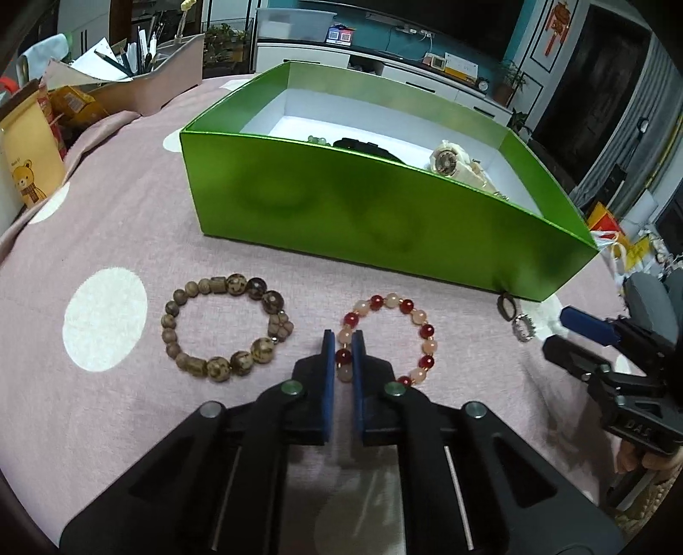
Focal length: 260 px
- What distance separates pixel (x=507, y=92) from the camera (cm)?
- roughly 154.9 centimetres
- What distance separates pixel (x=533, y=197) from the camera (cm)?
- roughly 20.4 centimetres
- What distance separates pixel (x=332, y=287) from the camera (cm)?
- roughly 15.0 centimetres
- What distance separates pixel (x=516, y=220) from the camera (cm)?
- roughly 11.6 centimetres
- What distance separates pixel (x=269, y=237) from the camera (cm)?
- roughly 14.9 centimetres
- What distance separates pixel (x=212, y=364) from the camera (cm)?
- roughly 10.4 centimetres
